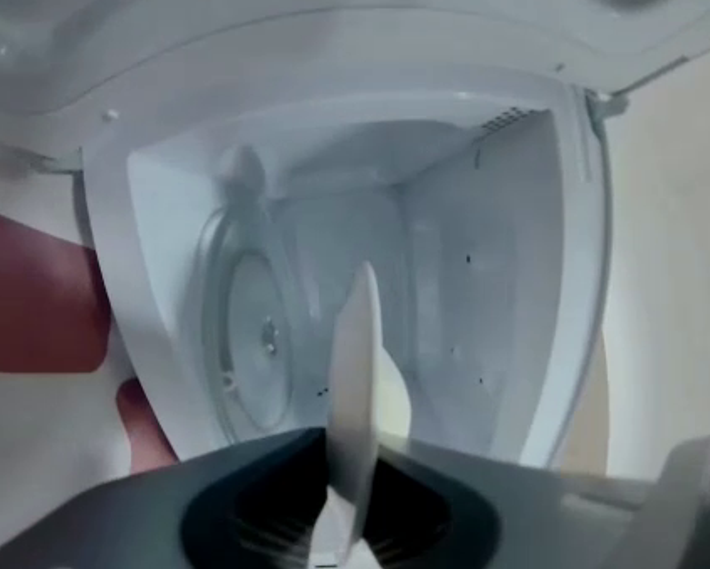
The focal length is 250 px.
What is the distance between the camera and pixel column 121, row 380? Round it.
Roughly 4 inches
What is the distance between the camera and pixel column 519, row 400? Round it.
Roughly 5 inches
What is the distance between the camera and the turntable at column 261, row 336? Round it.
Roughly 8 inches
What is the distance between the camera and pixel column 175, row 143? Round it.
Roughly 3 inches
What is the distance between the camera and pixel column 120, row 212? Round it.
Roughly 3 inches
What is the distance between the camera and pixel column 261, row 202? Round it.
Roughly 10 inches
